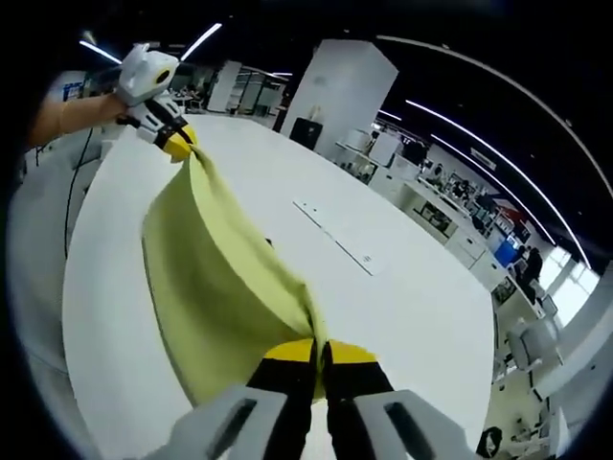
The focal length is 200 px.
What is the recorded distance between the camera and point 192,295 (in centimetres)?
16.4

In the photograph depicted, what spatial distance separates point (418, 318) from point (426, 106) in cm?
510.2

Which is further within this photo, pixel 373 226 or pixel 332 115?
pixel 332 115

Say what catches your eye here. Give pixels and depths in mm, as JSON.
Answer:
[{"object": "white table", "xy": [402, 297], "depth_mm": 411}, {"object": "garment", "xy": [215, 287], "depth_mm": 153}]

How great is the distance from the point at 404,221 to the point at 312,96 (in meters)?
2.644

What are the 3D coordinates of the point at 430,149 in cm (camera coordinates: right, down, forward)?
(375.8, -320.0, 537.8)

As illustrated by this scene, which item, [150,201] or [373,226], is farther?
[373,226]

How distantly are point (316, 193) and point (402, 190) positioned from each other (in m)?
1.835

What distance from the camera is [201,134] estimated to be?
2.588 ft

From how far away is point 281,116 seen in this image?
9.829ft

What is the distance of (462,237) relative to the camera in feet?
5.742

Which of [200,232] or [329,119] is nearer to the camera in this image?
[200,232]

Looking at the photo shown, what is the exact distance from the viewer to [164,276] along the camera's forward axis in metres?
0.183

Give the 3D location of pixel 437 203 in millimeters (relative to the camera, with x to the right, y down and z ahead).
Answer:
(1432, -500, 2071)

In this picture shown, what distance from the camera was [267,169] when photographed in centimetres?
67.9

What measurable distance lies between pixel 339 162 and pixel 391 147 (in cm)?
97.9

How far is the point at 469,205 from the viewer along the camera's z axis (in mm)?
4514

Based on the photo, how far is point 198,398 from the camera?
0.437 ft
